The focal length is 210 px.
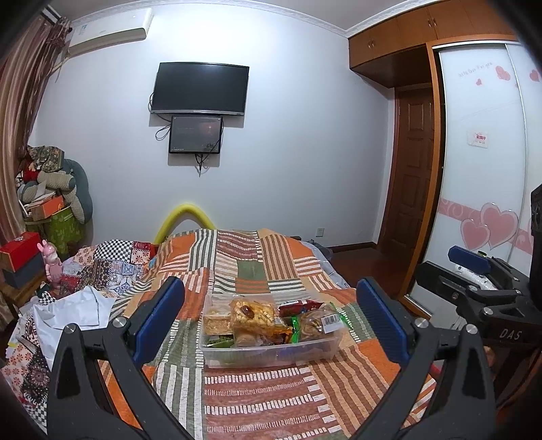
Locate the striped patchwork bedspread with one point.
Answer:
[264, 399]

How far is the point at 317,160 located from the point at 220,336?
5.798 ft

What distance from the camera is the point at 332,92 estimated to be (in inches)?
66.17

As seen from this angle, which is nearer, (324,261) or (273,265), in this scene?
(273,265)

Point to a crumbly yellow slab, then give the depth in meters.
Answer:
(217, 322), 0.337 meters

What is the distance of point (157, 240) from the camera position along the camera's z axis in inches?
59.97

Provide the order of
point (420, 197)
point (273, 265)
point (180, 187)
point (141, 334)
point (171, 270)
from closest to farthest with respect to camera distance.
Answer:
point (141, 334)
point (171, 270)
point (273, 265)
point (180, 187)
point (420, 197)

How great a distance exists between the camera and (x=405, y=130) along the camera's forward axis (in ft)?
5.905

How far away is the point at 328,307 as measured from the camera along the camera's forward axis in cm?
36.1

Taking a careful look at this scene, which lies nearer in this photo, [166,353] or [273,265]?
[166,353]

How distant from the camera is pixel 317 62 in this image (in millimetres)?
1537

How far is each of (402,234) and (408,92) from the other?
1.627 metres

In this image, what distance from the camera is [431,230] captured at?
1.110 m

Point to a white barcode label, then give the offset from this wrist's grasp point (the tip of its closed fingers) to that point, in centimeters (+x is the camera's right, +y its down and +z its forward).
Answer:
(329, 320), offset (10.3, 14.6, 19.9)

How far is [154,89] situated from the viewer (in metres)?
1.147

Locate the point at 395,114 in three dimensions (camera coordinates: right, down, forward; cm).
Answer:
(143.5, -121.4, 189.0)

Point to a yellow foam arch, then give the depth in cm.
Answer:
(186,208), 154.8 cm

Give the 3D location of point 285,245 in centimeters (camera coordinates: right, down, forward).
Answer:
(6.0, 11.7, 90.9)

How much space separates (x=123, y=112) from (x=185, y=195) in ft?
2.937

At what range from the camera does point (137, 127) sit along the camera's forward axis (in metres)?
1.248

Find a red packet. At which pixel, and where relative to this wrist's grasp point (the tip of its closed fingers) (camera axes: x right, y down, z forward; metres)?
(298, 306), offset (0.053, 0.140, 0.255)

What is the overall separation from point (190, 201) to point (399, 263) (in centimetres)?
219.6
